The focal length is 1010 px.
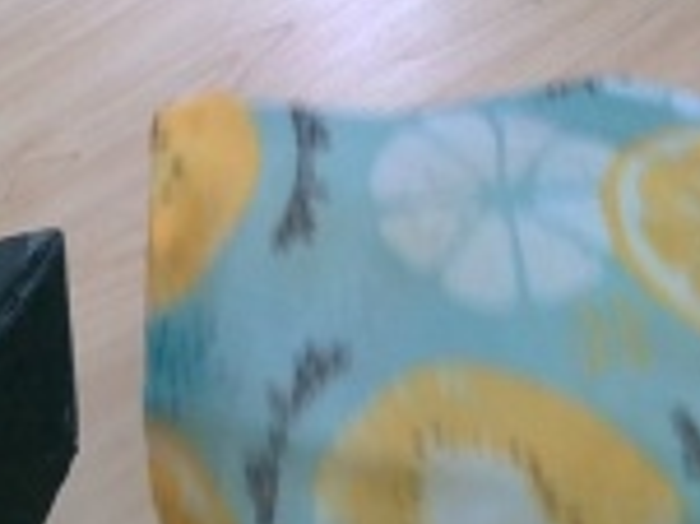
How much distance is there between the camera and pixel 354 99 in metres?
0.366

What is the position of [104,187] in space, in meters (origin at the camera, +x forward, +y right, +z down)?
(0.357, -0.088, -0.027)

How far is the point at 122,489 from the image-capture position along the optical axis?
0.280 meters

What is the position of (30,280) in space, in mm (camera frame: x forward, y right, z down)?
(93, -30, 2)

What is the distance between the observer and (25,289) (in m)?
0.091

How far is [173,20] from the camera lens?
412 millimetres

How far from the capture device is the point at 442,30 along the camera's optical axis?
383mm

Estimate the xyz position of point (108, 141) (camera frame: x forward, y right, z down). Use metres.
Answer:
(0.372, -0.090, -0.045)

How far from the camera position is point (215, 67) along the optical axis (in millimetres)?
390

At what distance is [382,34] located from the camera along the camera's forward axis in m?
0.387

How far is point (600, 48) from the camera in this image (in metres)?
0.364

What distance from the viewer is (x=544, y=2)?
38.5 cm
